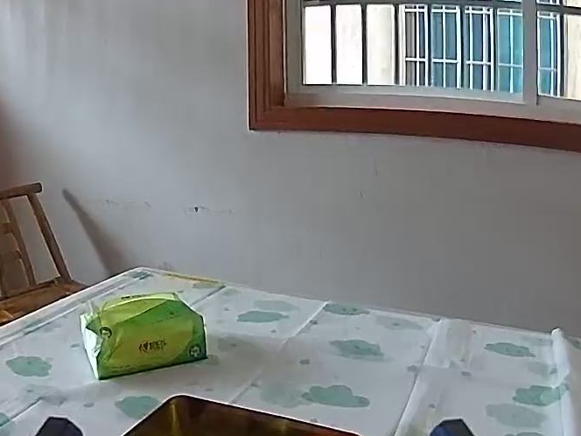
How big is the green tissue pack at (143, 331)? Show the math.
Physical size ~ 14.2 cm
Opposite edges: (83, 343), (202, 320)
Apparent size = sqrt((202 - 83)**2 + (343 - 320)**2) = 121 px
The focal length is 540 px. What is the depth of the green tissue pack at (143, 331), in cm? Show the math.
Distance = focal length * physical size / apparent size = 540 * 14.2 / 121 = 63.4 cm
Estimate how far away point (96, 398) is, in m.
0.55
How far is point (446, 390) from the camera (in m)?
0.55
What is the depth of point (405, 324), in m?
0.72
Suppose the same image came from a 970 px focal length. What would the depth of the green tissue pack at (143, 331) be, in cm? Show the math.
Distance = focal length * physical size / apparent size = 970 * 14.2 / 121 = 113.8 cm
